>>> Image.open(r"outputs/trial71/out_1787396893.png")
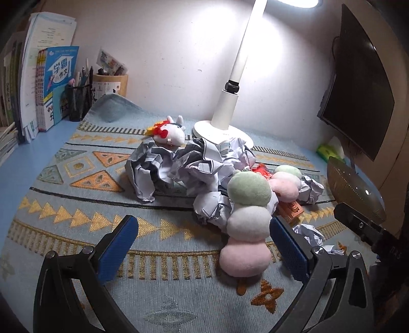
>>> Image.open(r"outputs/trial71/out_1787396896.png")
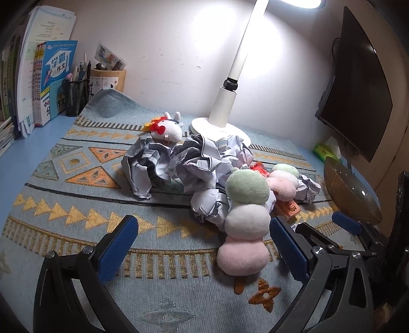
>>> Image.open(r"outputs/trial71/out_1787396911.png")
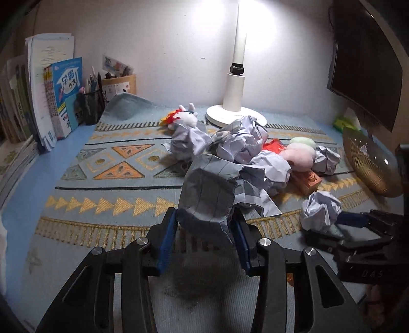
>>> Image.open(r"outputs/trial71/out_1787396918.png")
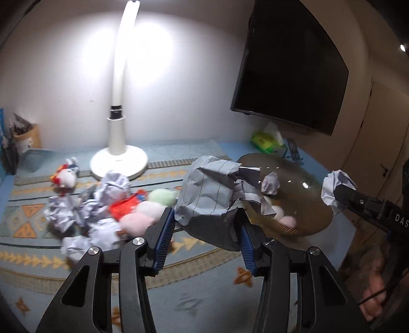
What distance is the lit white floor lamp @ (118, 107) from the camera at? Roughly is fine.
320mm

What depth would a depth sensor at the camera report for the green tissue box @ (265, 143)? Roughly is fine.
602mm

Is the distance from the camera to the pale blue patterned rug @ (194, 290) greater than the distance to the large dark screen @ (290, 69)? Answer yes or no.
no

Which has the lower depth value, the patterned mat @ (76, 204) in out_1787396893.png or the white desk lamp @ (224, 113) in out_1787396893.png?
the patterned mat

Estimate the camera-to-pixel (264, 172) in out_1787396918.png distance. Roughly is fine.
404mm

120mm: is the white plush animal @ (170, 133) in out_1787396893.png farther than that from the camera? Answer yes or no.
yes

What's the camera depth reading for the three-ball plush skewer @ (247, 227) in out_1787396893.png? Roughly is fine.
137mm

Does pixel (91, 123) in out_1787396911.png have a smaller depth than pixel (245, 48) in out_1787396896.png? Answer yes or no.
no

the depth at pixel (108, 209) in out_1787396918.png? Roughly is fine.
218mm

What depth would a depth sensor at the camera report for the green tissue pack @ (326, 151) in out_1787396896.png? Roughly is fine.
553mm

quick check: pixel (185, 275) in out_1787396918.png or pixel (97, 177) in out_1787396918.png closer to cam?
pixel (185, 275) in out_1787396918.png

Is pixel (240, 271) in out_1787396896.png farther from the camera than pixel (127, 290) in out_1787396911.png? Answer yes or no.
yes

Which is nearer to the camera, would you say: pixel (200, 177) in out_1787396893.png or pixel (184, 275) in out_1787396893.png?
pixel (184, 275) in out_1787396893.png

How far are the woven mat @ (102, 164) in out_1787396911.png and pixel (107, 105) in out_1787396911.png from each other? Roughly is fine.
184mm

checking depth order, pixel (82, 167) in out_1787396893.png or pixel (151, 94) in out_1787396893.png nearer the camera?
pixel (82, 167) in out_1787396893.png

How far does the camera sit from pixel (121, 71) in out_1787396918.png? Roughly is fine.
268mm

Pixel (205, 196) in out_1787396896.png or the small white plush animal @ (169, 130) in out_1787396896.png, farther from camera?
the small white plush animal @ (169, 130) in out_1787396896.png

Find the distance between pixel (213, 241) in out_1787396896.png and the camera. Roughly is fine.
162mm

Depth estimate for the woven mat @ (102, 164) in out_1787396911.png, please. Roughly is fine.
226mm

